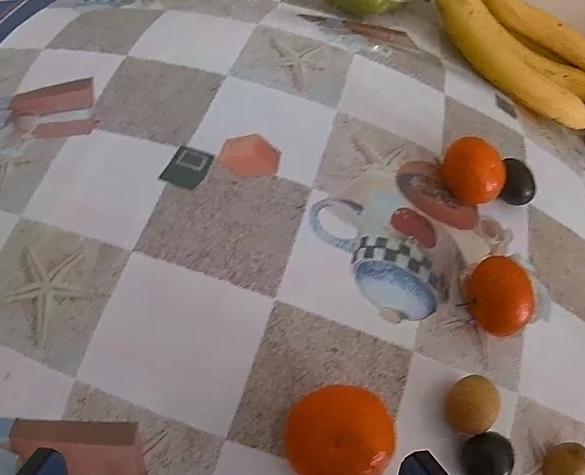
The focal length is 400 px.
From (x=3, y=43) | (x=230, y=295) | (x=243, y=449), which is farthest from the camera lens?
(x=3, y=43)

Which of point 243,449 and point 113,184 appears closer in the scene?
point 243,449

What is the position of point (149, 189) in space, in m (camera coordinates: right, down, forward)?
(-0.068, -0.025, 0.184)

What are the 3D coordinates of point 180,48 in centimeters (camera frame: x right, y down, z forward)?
(-6.6, -12.7, 23.4)

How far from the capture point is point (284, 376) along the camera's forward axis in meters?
0.154

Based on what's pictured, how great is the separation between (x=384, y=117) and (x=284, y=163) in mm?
77

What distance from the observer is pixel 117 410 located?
0.134 m

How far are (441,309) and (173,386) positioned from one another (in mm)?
128

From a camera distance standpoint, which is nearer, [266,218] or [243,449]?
[243,449]

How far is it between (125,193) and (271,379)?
112 millimetres

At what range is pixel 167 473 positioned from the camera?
0.127 metres

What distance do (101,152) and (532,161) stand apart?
27.6 cm

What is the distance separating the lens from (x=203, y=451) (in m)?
0.134

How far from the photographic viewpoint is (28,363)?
135mm

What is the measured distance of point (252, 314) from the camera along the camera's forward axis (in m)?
0.164

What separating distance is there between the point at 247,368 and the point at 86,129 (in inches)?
6.14

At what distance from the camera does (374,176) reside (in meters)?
0.211

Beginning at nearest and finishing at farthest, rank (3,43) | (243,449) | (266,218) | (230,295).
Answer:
1. (243,449)
2. (230,295)
3. (266,218)
4. (3,43)

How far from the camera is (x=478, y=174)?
193mm

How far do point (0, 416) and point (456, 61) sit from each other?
38.3cm

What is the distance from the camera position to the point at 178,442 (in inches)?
5.25

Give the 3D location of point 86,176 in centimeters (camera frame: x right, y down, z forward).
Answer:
(-10.2, -3.5, 18.2)
